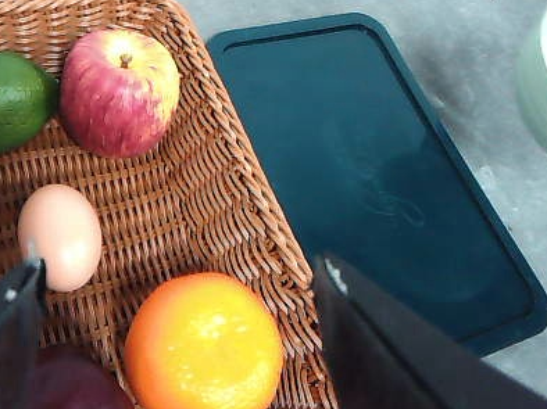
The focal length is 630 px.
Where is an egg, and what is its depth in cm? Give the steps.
Position in the image: (59, 225)
Opposite edges: (29, 196), (92, 273)
Apparent span = √((92 − 29)² + (273 − 196)²) = 99 px
Physical span ≈ 5.4 cm
Distance = focal length × physical span ÷ apparent span = 630 × 5.4 ÷ 99 = 34.4 cm
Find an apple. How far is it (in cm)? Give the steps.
Position in the image: (120, 86)
Opposite edges: (119, 29), (119, 157)
Apparent span = 157 − 29 = 128 px
Physical span ≈ 7.6 cm
Distance = focal length × physical span ÷ apparent span = 630 × 7.6 ÷ 128 = 37.4 cm
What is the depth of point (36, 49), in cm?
40.2
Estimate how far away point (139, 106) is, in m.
0.35
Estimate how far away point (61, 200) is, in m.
0.34
